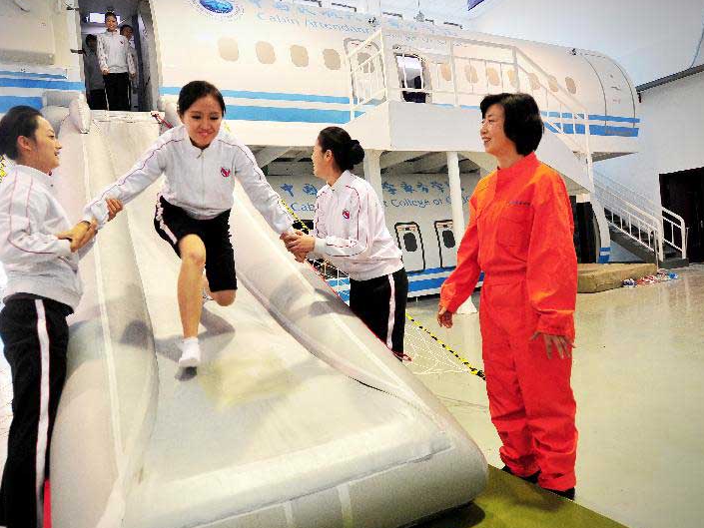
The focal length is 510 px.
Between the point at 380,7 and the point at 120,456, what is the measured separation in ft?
48.5

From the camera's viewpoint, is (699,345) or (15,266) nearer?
(15,266)

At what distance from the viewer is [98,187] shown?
3.12 meters

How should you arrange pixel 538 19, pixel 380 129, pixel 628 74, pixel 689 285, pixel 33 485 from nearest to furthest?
pixel 33 485 → pixel 380 129 → pixel 689 285 → pixel 628 74 → pixel 538 19

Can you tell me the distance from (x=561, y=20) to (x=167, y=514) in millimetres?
16164

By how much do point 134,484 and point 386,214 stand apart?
8.03 meters

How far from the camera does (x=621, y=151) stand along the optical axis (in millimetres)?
11717

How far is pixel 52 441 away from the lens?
1544 millimetres

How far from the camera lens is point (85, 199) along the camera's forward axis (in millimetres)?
2910

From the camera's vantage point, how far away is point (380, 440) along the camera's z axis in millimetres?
1624

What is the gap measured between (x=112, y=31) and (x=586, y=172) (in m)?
7.61

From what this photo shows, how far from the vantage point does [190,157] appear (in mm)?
2087

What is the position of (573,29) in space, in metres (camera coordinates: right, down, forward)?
(5.90, -6.28, 14.11)

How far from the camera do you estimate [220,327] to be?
235cm

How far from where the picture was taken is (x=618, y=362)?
394cm

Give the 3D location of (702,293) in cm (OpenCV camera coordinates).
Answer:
(468, 41, 712)

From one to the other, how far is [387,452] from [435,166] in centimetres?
854

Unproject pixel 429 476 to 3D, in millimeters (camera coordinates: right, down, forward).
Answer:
(247, 681, 1630)

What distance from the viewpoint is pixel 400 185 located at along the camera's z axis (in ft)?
31.8

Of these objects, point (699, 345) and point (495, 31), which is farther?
point (495, 31)

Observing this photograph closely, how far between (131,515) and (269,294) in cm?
153

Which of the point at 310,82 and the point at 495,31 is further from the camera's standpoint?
the point at 495,31

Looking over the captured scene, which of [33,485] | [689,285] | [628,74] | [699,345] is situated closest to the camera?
[33,485]
